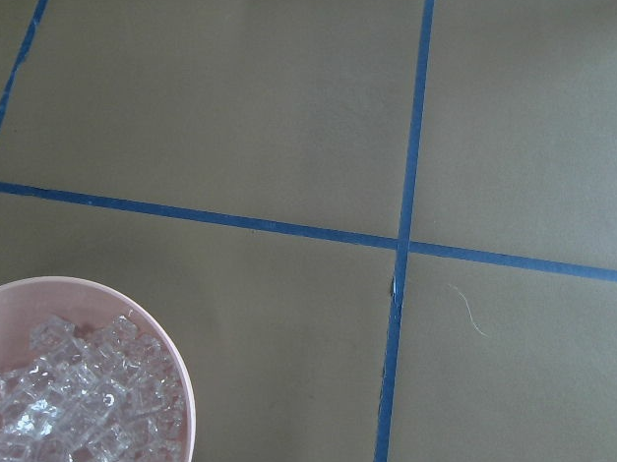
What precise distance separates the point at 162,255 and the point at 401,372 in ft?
0.76

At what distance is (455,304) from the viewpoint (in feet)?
1.29

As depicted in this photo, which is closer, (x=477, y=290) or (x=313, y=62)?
(x=477, y=290)

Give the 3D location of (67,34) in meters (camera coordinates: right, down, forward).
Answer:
(-0.249, -0.203, 0.467)

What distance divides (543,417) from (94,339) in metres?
0.36

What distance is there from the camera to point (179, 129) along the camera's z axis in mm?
439

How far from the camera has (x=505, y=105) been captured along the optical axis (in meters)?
0.44

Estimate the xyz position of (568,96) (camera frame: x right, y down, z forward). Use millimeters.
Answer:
(255, -132, 445)

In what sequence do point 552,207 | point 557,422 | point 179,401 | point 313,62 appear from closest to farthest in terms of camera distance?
point 179,401
point 557,422
point 552,207
point 313,62

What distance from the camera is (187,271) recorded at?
0.40 meters

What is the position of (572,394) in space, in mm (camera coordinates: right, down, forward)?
(218, 135, 376)

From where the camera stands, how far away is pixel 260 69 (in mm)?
455

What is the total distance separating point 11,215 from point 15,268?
5.1 cm

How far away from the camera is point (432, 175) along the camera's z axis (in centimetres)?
42.5

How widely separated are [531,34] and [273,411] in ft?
1.45

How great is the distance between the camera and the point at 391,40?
0.46 m

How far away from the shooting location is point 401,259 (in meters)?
0.41

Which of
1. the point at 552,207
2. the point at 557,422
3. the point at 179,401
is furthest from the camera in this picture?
the point at 552,207

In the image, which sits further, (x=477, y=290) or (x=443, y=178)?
(x=443, y=178)

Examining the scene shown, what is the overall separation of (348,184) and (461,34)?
201mm

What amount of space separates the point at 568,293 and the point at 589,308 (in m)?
0.02

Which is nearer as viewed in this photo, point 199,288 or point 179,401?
point 179,401

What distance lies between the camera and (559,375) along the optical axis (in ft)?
1.24
